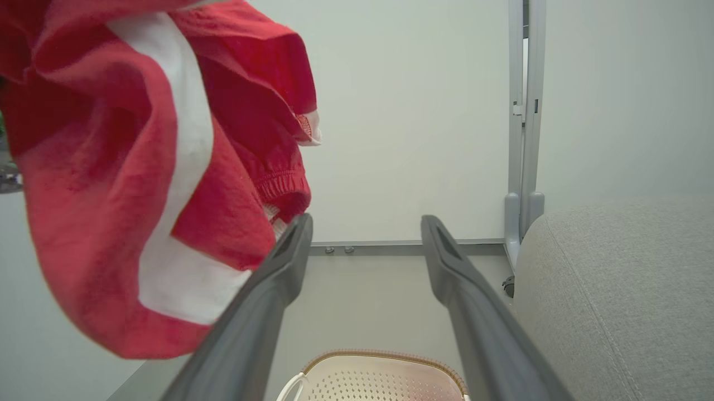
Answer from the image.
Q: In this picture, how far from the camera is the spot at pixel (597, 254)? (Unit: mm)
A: About 357 millimeters.
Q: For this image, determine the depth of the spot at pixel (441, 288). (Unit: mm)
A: About 86 millimeters.
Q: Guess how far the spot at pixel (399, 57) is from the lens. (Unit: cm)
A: About 74.9 centimeters.
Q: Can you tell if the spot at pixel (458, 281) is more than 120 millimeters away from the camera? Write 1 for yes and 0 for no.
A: 0
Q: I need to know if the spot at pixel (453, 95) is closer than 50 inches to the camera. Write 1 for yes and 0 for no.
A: 1
